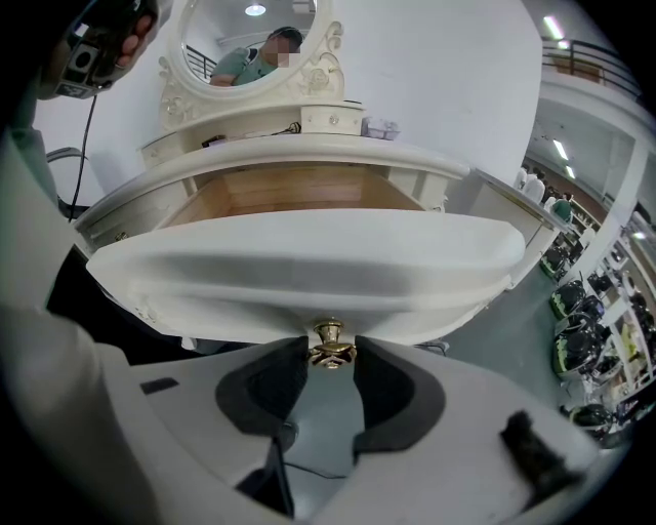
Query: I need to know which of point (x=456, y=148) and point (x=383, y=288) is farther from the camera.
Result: point (x=456, y=148)
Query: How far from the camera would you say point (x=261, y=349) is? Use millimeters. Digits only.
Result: 75
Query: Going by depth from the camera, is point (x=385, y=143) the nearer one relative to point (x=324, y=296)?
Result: No.
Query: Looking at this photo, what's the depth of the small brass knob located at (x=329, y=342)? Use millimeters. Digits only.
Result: 96
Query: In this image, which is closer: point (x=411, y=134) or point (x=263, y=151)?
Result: point (x=263, y=151)
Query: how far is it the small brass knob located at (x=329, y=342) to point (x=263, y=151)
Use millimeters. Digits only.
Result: 216
